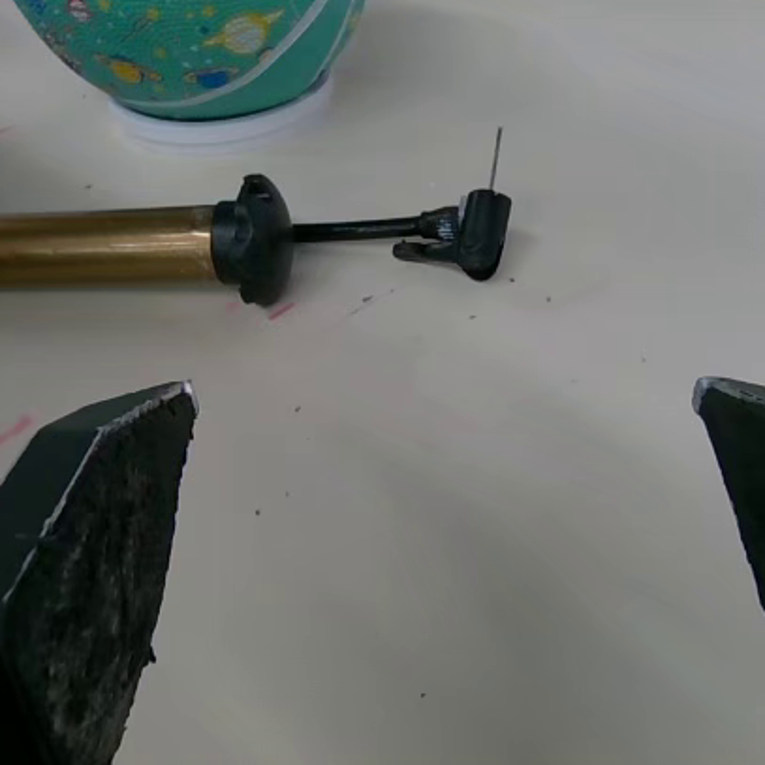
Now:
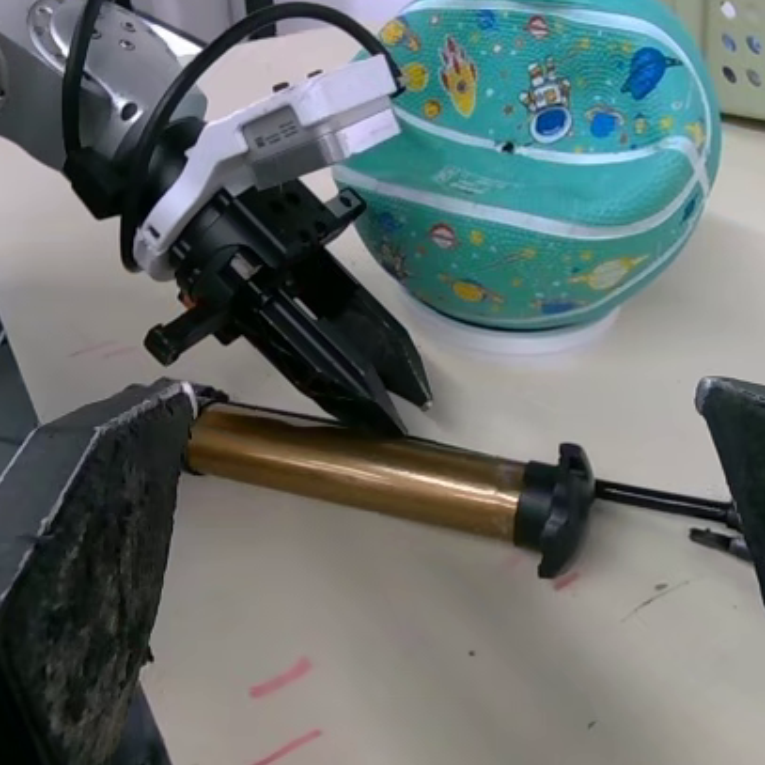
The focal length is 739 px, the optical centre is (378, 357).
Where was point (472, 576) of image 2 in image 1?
[187, 320]
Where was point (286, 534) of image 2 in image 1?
[7, 324]
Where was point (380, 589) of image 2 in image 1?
[99, 347]
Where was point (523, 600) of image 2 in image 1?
[234, 328]
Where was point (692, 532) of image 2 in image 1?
[394, 249]
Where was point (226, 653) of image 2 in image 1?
out of view
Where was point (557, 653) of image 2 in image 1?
[262, 360]
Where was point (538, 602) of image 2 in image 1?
[254, 331]
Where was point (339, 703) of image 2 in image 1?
hidden
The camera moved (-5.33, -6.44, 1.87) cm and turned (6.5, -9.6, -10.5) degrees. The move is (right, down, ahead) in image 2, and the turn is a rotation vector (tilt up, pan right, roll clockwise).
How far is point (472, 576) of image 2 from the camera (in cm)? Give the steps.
Same point in image 1: (187, 320)
Lens distortion: small
Without the rotation = (187, 320) rotated by (-6.5, 9.6, 10.5) degrees = (316, 381)
Parallax in y = 381 - 576 = -195 px
Pixels from centre = 381 - 357 = 24 px
Depth = (focal length * move down - pixels from centre * move ahead) / parallax = (739 * (-6.44) - 24 * 1.87) / (-195) = (-4759.16 - 44.88) / (-195) = -4804.04 / (-195) = 24.6 cm
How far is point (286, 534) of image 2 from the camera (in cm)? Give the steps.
Same point in image 1: (7, 324)
Lens distortion: small
Without the rotation = (7, 324) rotated by (-6.5, 9.6, 10.5) degrees = (155, 355)
Parallax in y = 355 - 534 = -179 px
Pixels from centre = 355 - 357 = -2 px
Depth = (focal length * move down - pixels from centre * move ahead) / parallax = (739 * (-6.44) - (-2) * 1.87) / (-179) = (-4759.16 - (-3.74)) / (-179) = -4755.42 / (-179) = 26.6 cm
